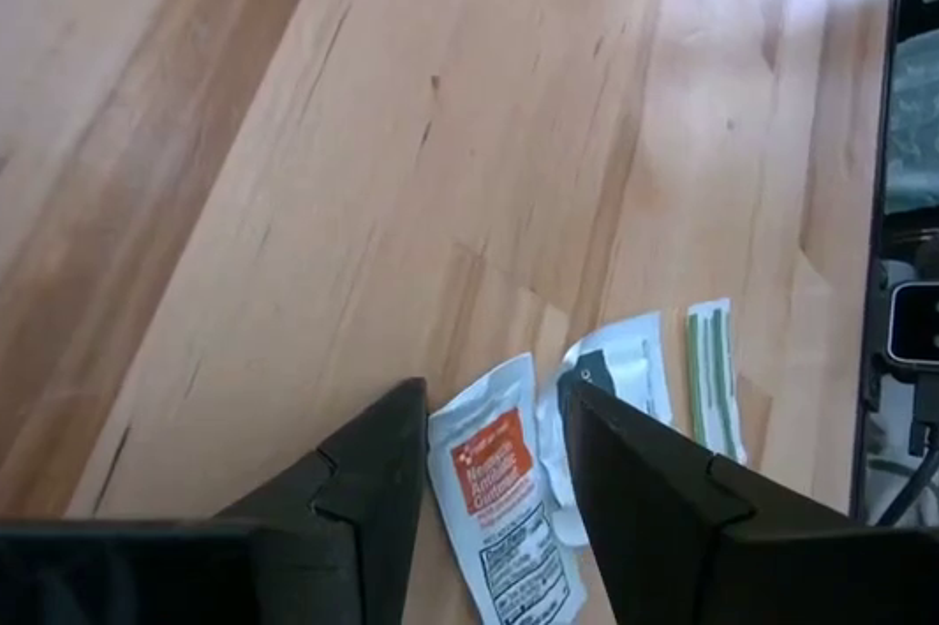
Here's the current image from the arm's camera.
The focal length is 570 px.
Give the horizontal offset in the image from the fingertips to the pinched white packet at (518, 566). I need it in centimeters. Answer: right by 0.7 centimetres
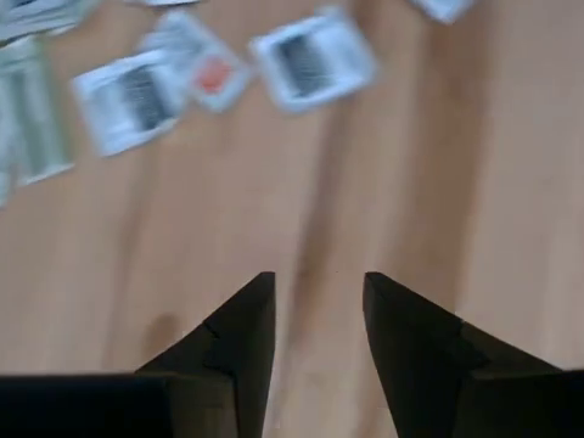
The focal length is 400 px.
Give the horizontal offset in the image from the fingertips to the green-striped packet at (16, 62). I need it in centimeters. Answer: left by 17.2 centimetres
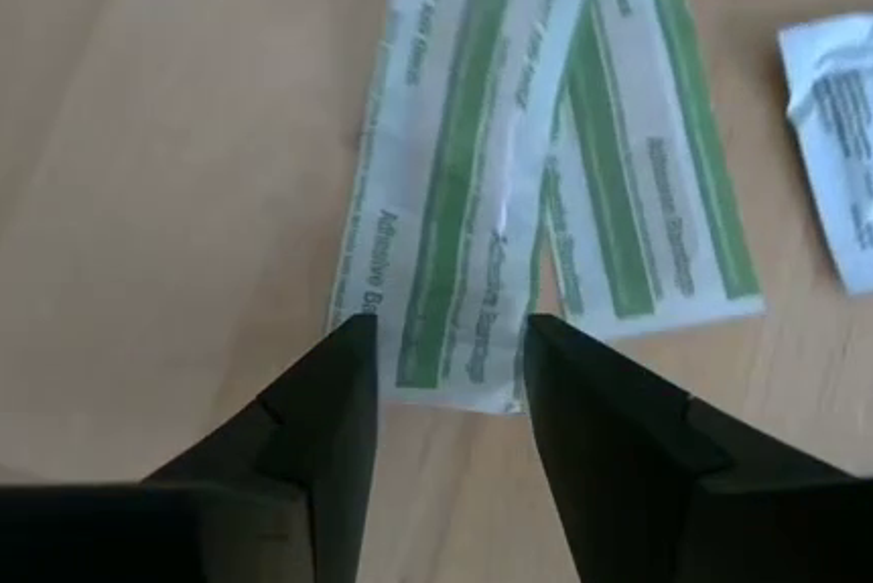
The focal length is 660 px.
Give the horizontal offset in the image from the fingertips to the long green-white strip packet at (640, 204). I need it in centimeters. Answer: right by 3.3 centimetres
